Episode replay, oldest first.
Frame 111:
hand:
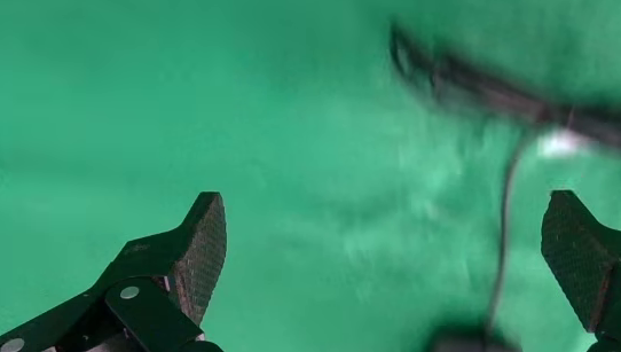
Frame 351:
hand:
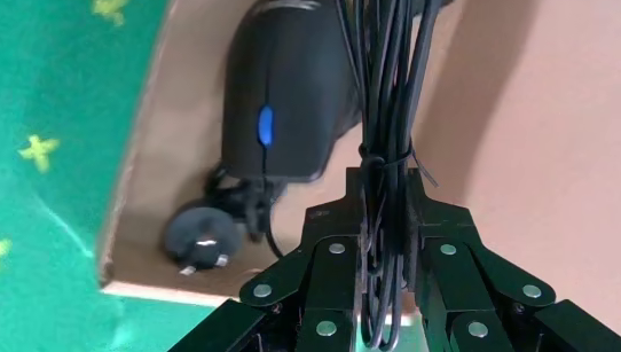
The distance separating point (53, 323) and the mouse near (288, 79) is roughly 17.6 centimeters.
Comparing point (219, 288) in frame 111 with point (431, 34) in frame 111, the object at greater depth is point (219, 288) in frame 111.
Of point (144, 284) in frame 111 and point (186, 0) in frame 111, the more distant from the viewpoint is point (186, 0) in frame 111.
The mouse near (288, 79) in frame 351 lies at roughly 26.0 centimeters from the camera.
